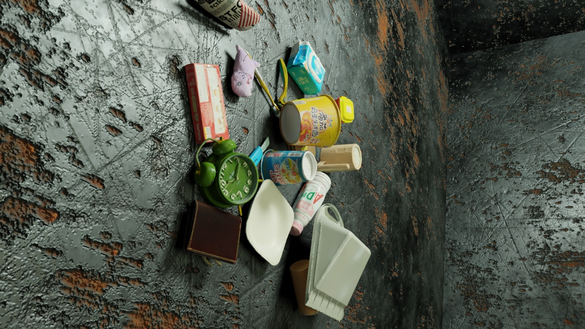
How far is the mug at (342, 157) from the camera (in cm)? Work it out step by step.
Edge pixels: (317, 163), (362, 160)
Real size across the line of sight: about 13.3 cm
Size in the image = sqrt((362 - 317)^2 + (163 - 160)^2) = 45 px
Focal length: about 420 px
Depth = focal length * real size / size in the image = 420 * 13.3 / 45 = 124.1 cm
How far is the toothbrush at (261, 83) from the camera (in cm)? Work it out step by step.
Edge pixels: (247, 51), (278, 116)
Real size across the line of sight: about 17.1 cm
Size in the image = sqrt((278 - 247)^2 + (116 - 51)^2) = 72 px
Depth = focal length * real size / size in the image = 420 * 17.1 / 72 = 99.8 cm
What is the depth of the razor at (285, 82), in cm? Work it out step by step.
Edge pixels: (283, 59), (282, 107)
Real size across the line of sight: about 12.2 cm
Size in the image = sqrt((283 - 282)^2 + (107 - 59)^2) = 48 px
Depth = focal length * real size / size in the image = 420 * 12.2 / 48 = 106.8 cm
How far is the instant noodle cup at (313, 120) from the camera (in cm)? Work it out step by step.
Edge pixels: (279, 120), (341, 120)
Real size across the line of sight: about 15.6 cm
Size in the image = 341 - 279 = 62 px
Depth = focal length * real size / size in the image = 420 * 15.6 / 62 = 105.7 cm
